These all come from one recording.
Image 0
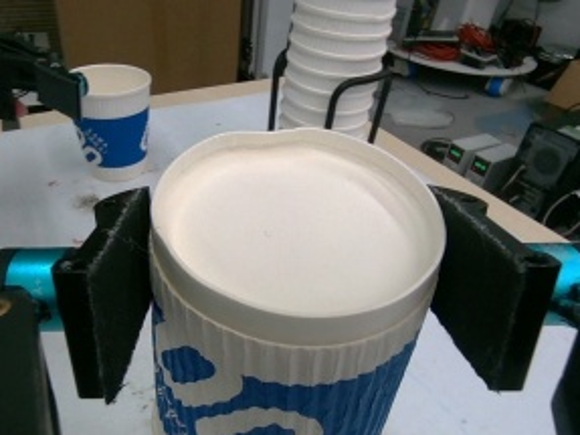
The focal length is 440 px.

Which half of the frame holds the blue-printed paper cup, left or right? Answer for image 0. left
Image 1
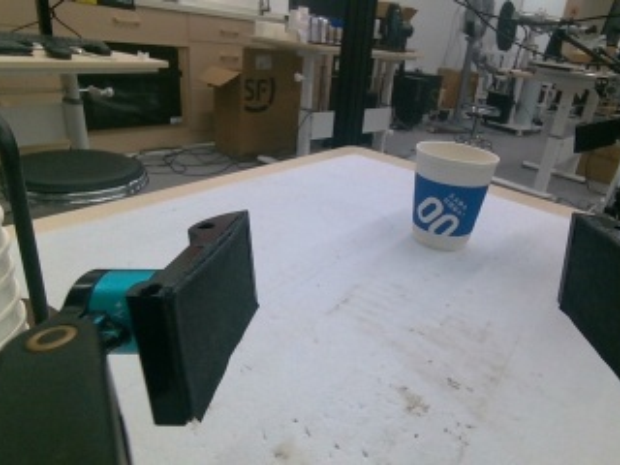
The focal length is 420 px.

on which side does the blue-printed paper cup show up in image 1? right
